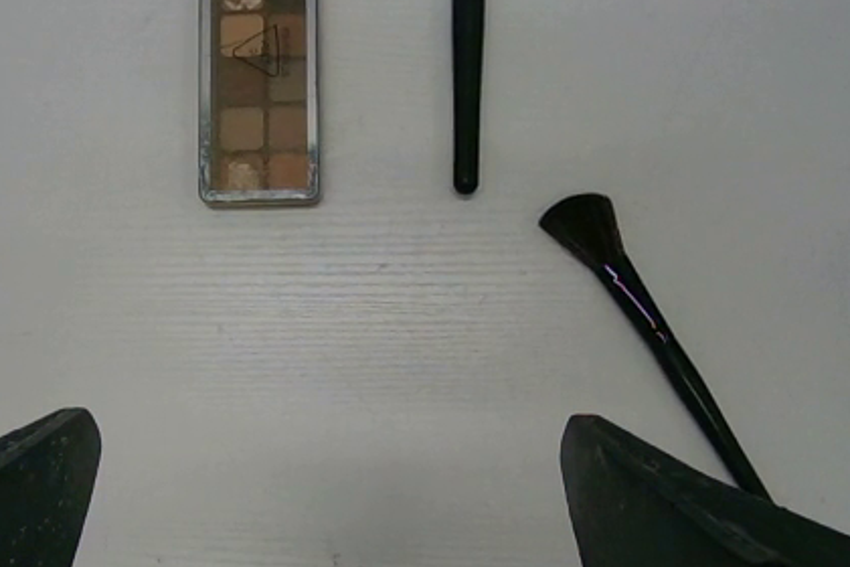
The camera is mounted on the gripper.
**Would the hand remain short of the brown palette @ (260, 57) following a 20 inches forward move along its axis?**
no

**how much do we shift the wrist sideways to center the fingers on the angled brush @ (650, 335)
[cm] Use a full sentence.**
The arm's lateral step to align the jaws with the angled brush @ (650, 335) is 12.6 centimetres to the right.

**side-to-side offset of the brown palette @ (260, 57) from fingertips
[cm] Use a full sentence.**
The lateral shift required before the jaws line up with the brown palette @ (260, 57) is 3.8 centimetres to the left.

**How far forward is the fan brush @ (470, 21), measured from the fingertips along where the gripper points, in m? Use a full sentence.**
Projected onto the approach axis, the distance from the fingertips to the fan brush @ (470, 21) comes to 0.235 metres.

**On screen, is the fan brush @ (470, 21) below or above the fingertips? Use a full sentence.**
The fan brush @ (470, 21) appears above the fingertips in the photo.

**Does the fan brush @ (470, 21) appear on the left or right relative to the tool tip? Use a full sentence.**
Relative to the gripper, the fan brush @ (470, 21) is on the right.

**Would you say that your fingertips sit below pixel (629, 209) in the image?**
Yes.

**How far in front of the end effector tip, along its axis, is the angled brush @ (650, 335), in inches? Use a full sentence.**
The along-axis distance from the fingertips to the angled brush @ (650, 335) works out to 5.0 inches.

